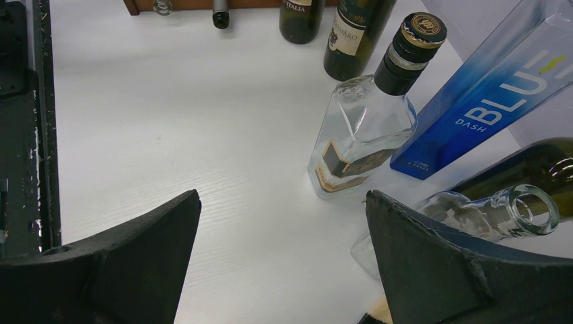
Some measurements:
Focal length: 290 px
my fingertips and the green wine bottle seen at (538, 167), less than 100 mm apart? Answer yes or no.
No
